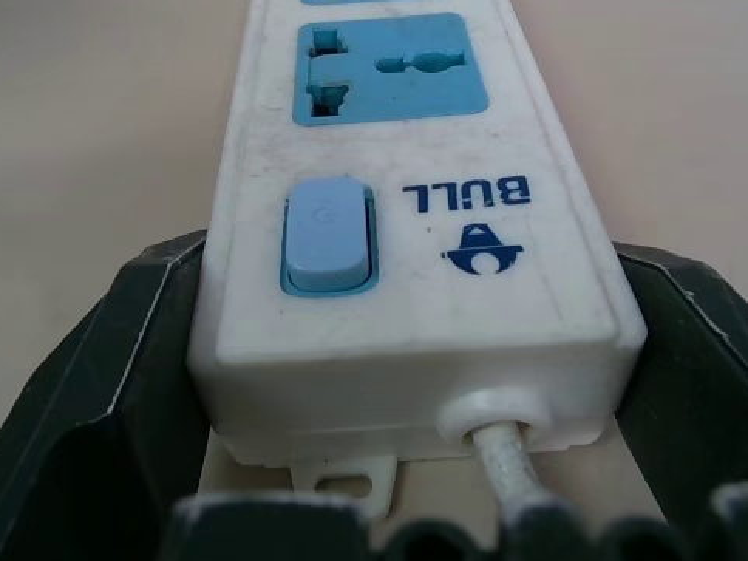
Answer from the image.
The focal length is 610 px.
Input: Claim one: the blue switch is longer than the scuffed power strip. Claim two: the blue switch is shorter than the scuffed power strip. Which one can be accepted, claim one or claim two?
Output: claim two
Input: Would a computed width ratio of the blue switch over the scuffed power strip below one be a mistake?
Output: no
